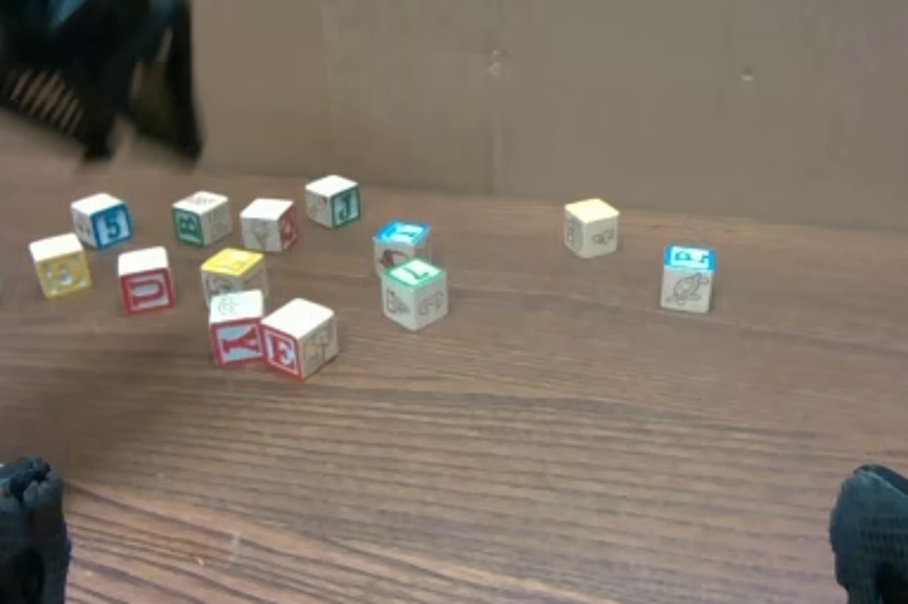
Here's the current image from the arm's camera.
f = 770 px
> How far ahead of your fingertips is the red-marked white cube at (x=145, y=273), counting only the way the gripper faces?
roughly 35.3 centimeters
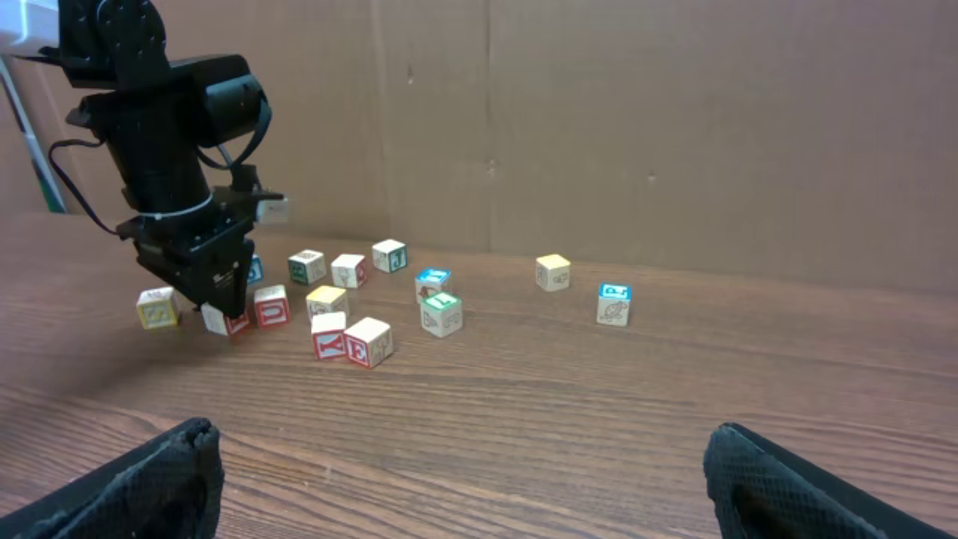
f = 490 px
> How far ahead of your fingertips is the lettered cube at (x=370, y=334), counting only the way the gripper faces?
roughly 28.7 centimeters
